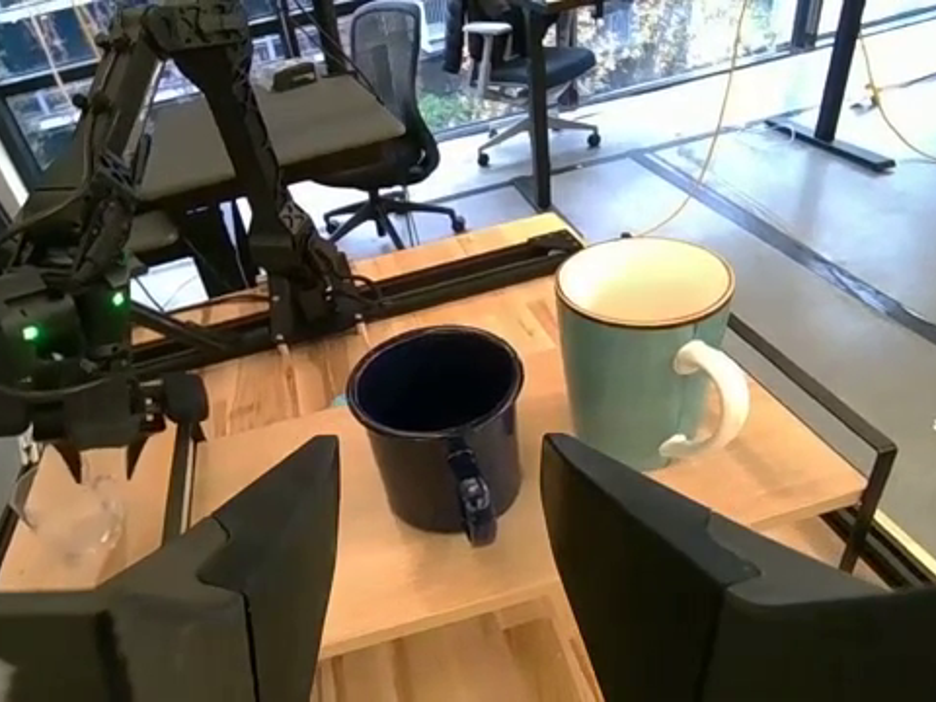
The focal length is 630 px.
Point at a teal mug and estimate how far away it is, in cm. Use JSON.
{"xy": [642, 289], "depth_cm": 34.7}
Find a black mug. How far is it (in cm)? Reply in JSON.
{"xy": [435, 383], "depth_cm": 41.5}
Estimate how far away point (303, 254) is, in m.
0.779
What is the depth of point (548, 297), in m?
0.850
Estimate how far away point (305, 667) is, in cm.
8.0
